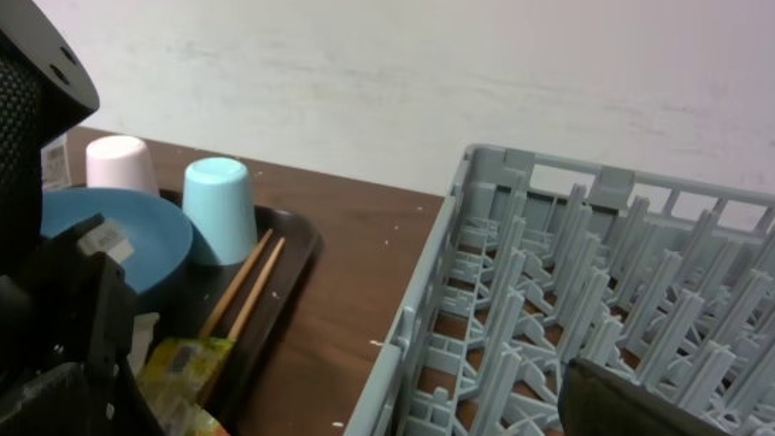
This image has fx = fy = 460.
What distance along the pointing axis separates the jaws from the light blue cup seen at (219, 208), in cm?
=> 30.8 cm
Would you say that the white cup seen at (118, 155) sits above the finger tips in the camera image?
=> yes
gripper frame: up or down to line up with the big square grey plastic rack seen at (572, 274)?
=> down
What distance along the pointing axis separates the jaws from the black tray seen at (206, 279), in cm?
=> 28.6 cm
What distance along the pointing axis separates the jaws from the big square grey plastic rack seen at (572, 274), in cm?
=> 24.8 cm
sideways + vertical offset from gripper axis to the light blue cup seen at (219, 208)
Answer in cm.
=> left by 9.7 cm / down by 7.9 cm
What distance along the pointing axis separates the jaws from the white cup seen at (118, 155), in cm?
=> 35.8 cm
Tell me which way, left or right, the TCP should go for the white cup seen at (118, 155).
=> left
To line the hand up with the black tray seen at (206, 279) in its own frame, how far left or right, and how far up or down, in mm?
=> left by 110 mm / down by 138 mm
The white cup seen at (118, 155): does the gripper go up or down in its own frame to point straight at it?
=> down
